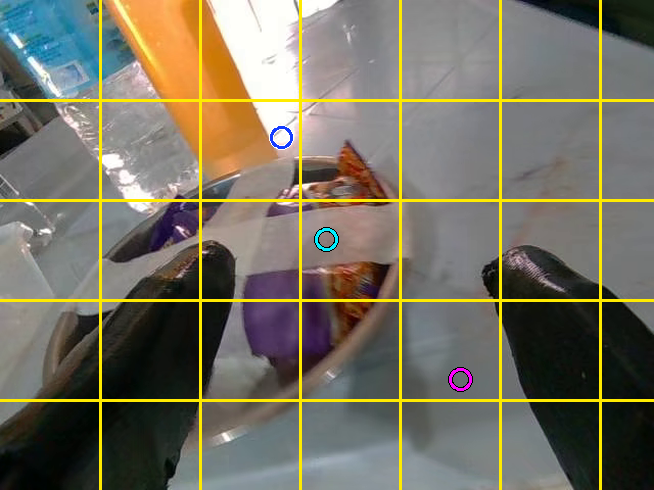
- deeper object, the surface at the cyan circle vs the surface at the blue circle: the surface at the blue circle
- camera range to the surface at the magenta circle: 13.2 cm
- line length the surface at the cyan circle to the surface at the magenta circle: 7.1 cm
